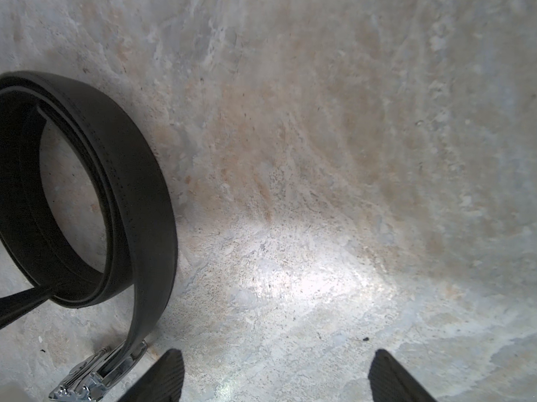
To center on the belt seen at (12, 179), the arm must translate left.
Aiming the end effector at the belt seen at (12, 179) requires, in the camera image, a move up.
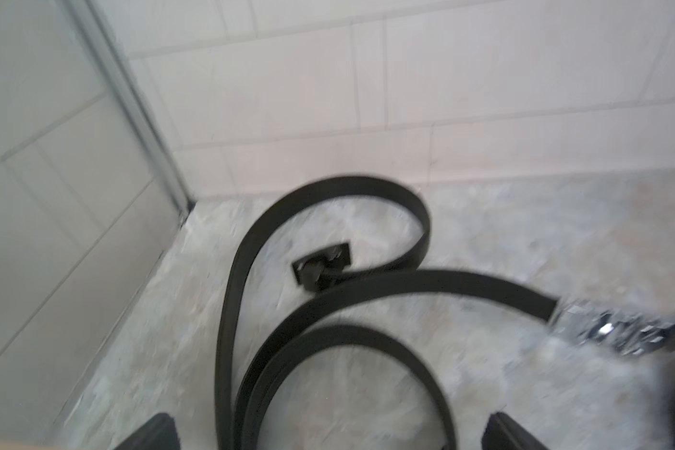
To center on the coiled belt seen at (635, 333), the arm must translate right.
